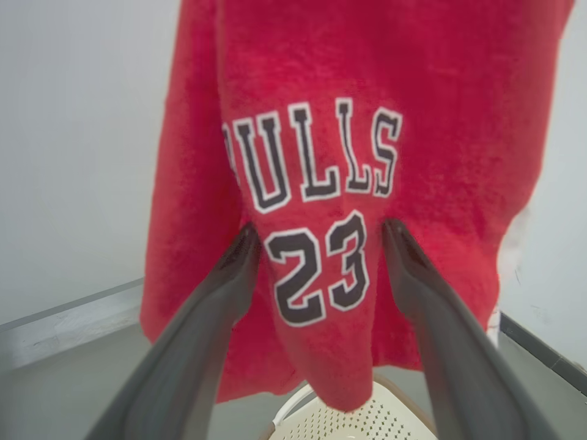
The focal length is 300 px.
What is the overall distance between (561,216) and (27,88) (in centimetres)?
95.0

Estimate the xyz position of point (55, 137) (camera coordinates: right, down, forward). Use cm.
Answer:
(-39.9, -13.8, 52.0)

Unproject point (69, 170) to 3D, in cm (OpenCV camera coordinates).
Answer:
(-40.2, -8.9, 55.4)

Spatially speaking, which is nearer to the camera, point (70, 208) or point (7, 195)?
point (7, 195)

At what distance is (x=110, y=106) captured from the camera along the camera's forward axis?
537 millimetres

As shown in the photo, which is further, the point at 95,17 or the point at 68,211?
the point at 68,211

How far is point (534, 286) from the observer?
2.037ft

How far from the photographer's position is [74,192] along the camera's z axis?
572mm

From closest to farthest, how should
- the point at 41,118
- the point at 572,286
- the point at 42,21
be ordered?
the point at 42,21 → the point at 41,118 → the point at 572,286

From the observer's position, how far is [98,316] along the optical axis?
0.62 metres

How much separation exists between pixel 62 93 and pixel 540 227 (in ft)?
3.01

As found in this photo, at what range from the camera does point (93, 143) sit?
55.2 centimetres

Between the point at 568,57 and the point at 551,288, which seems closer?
the point at 568,57

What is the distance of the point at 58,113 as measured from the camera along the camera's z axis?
503 millimetres

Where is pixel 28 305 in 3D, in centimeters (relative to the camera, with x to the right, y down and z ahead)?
(-50.4, 16.2, 56.4)

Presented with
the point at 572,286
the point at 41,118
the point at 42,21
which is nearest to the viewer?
the point at 42,21

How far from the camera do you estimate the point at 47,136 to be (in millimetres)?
512

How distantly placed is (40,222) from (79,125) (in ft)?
0.66

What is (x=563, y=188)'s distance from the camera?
551mm

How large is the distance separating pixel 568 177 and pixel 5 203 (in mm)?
1011

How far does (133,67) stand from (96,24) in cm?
7.2

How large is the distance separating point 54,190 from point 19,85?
18.5 cm

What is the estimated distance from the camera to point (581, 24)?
1.610 ft
